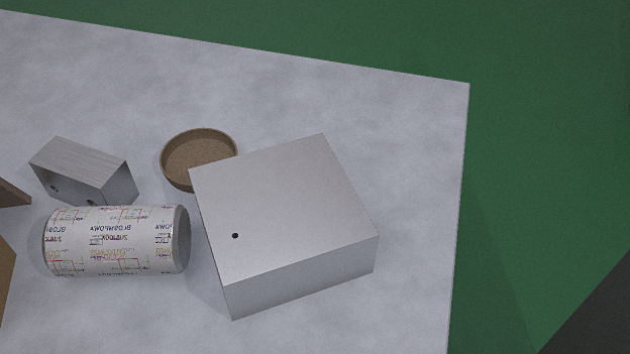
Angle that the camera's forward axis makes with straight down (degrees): 40
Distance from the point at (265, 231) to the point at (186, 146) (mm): 204
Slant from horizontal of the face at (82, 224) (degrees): 6
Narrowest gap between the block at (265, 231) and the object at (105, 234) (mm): 11
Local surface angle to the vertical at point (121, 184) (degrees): 0
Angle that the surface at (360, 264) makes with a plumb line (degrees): 0
